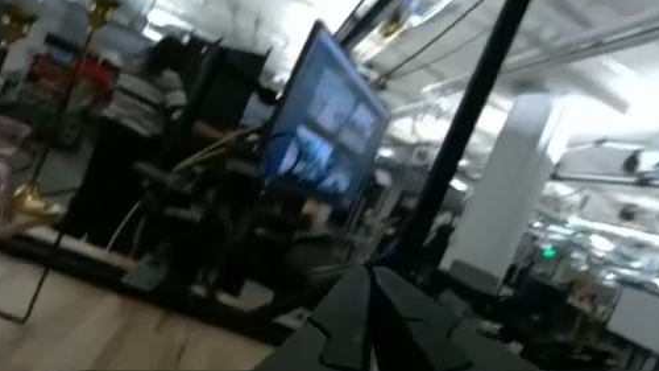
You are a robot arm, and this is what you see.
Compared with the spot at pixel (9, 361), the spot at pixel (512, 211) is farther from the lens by 3.15 m.
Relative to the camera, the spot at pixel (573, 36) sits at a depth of 3.19 m.
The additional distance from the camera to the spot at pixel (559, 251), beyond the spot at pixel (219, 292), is 3.35 m.
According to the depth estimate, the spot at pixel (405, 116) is 4.22 m from the camera.
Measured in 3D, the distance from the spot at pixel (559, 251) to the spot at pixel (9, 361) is 4.50 m.
